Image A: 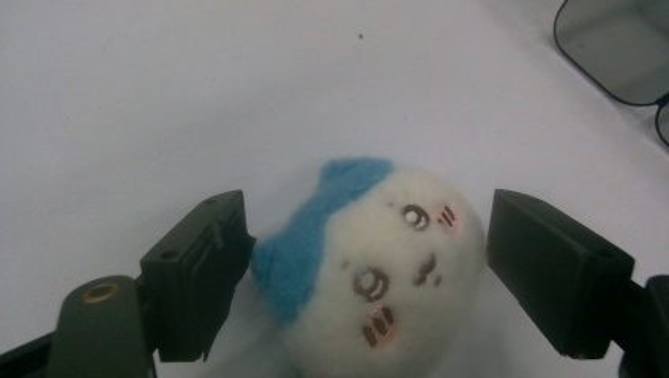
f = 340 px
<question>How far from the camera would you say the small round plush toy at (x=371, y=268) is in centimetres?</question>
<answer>7.9</answer>
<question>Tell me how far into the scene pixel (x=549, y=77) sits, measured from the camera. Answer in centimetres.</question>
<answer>15.8</answer>
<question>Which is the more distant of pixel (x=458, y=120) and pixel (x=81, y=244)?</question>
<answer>pixel (x=458, y=120)</answer>
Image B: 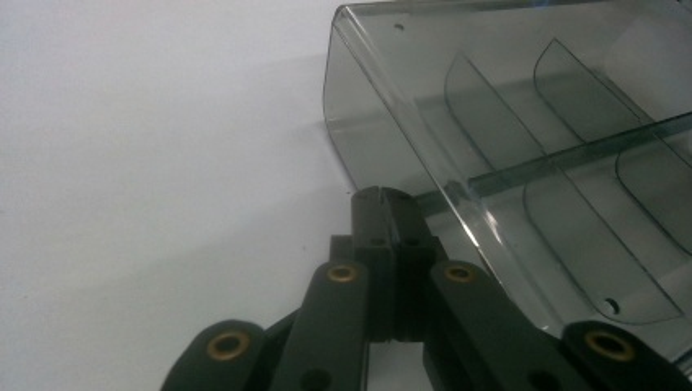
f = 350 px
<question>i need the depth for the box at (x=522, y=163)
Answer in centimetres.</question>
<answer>15.6</answer>
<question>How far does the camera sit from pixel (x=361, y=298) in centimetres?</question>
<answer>6.2</answer>
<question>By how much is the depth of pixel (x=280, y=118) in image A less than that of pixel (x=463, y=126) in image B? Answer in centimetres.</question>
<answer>2.4</answer>
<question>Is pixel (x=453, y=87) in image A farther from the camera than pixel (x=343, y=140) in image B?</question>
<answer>Yep</answer>
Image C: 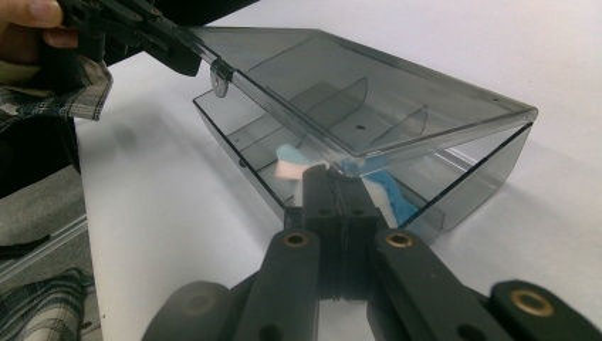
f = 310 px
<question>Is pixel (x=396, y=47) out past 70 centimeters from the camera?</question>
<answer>Nope</answer>
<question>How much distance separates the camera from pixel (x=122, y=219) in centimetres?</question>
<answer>22.9</answer>
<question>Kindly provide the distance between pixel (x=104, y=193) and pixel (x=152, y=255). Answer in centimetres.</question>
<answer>9.3</answer>
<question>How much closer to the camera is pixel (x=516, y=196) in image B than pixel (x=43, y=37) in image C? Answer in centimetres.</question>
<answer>9.4</answer>
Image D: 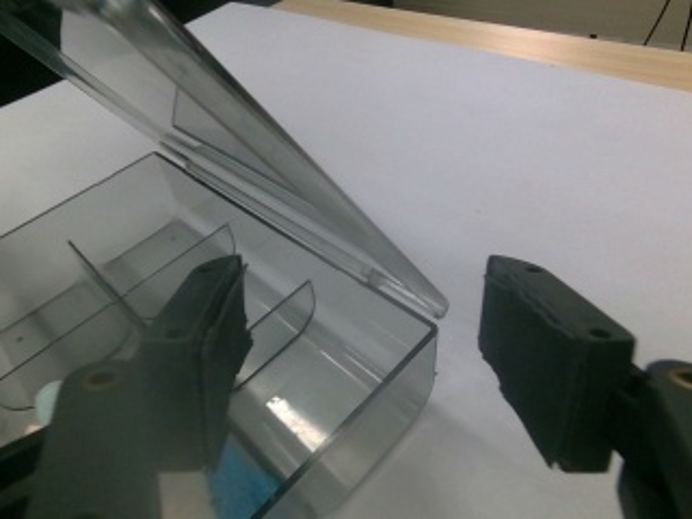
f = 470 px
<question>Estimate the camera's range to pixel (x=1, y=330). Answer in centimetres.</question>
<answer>22.2</answer>
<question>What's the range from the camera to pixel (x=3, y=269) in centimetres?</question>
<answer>20.8</answer>
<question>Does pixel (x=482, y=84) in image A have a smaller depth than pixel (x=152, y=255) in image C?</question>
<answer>Yep</answer>
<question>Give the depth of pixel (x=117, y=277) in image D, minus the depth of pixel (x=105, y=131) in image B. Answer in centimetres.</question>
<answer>11.5</answer>
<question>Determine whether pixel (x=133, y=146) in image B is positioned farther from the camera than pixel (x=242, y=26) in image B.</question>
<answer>Nope</answer>
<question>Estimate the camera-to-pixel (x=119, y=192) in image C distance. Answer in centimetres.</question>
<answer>25.1</answer>
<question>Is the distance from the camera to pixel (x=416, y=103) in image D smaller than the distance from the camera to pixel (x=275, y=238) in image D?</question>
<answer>Nope</answer>
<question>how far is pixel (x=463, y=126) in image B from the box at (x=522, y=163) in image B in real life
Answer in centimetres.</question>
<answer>3.1</answer>
